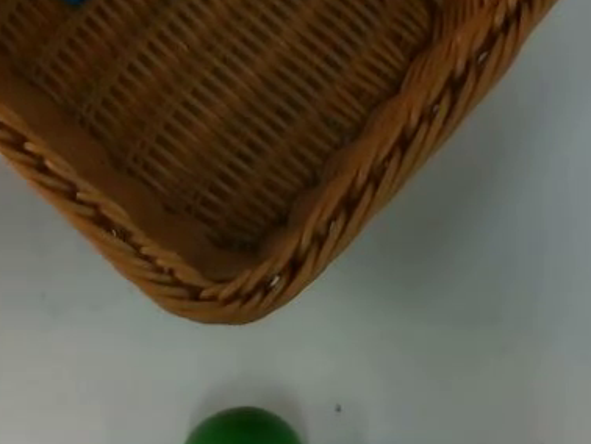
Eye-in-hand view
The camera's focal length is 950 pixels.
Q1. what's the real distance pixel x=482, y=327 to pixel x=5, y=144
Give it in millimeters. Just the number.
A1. 175

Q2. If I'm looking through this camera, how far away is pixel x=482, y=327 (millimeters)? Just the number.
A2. 343

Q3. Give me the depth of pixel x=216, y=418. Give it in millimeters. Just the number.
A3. 313

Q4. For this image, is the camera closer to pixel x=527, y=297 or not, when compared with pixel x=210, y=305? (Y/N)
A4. N

